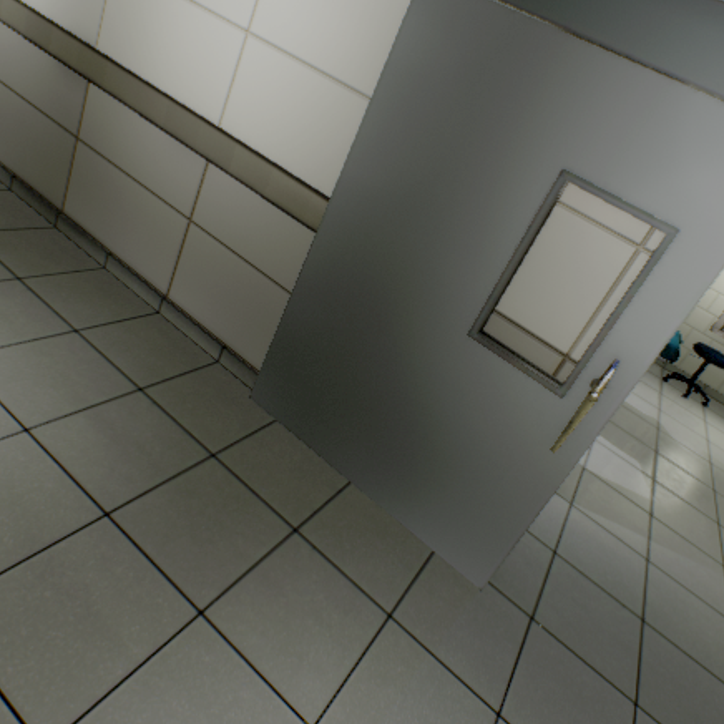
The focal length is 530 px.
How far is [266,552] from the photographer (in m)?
2.21

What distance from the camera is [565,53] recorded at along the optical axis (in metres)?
1.66

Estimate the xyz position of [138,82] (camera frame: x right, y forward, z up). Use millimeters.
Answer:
(-1169, 2760, 1486)

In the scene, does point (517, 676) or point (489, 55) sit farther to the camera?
point (517, 676)

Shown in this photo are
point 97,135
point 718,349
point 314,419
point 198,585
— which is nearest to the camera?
point 198,585

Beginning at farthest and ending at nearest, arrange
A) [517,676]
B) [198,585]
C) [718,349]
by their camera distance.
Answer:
[718,349], [517,676], [198,585]

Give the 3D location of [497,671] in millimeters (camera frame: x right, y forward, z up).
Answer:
(537, 2176, -1181)

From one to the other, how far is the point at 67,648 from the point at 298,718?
0.71 m

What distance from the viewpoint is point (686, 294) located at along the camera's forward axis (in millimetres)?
1688

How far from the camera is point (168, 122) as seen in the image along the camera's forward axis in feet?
8.94

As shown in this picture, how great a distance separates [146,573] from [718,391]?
6495 millimetres

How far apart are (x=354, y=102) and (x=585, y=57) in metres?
0.98

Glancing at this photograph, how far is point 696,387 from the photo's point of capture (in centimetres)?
579

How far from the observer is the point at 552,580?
2682 millimetres

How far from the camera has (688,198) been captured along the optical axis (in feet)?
5.26

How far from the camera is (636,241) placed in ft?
5.86

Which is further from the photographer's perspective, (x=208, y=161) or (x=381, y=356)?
(x=208, y=161)

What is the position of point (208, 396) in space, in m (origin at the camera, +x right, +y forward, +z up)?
(-0.75, 2.79, -0.15)

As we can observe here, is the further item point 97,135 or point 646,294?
point 97,135

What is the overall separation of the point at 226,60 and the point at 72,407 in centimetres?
174

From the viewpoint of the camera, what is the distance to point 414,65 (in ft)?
6.39

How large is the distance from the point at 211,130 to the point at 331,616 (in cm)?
223

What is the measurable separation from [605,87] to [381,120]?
870 millimetres
